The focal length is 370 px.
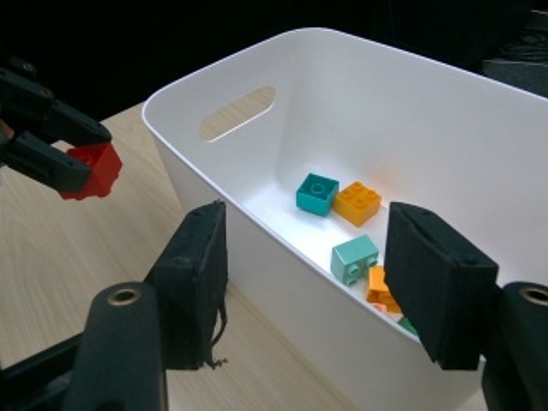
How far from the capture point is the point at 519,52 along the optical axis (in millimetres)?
1795

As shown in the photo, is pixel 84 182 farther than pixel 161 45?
No

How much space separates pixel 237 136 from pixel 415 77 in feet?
0.502

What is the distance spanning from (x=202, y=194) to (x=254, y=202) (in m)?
0.159

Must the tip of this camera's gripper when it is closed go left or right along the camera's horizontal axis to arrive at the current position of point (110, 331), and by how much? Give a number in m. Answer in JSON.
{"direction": "left", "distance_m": 0.035}

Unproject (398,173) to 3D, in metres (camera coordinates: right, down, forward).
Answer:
(0.112, -0.029, 0.335)

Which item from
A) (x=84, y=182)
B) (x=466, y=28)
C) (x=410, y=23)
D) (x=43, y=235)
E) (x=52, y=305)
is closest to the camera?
(x=84, y=182)

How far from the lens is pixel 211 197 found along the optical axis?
20.6cm

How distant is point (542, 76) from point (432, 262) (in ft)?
6.714

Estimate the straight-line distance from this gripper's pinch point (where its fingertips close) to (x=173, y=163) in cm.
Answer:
14.1

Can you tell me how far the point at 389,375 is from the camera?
0.165m

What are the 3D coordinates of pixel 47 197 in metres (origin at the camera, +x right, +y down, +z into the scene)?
(-0.256, -0.009, 0.417)

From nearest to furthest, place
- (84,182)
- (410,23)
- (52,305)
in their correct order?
1. (84,182)
2. (52,305)
3. (410,23)

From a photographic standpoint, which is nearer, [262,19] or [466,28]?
[262,19]

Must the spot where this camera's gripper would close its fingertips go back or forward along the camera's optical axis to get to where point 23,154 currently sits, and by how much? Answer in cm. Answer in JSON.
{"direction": "forward", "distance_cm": 8.9}

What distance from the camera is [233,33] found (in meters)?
1.151

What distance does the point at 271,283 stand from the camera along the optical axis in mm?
218

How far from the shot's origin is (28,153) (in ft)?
0.661

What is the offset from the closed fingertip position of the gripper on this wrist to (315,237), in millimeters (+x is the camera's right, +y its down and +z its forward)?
(29, 23, 229)

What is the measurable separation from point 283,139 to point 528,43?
2.067 metres

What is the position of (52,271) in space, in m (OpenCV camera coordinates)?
(-0.207, 0.062, 0.346)

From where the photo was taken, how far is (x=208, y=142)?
12.33 inches

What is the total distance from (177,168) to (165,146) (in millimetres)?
16

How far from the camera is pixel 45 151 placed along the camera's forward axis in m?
0.205

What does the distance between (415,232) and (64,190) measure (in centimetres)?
20.6

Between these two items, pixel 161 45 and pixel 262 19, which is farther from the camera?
pixel 262 19

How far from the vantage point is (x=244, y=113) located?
0.501 m
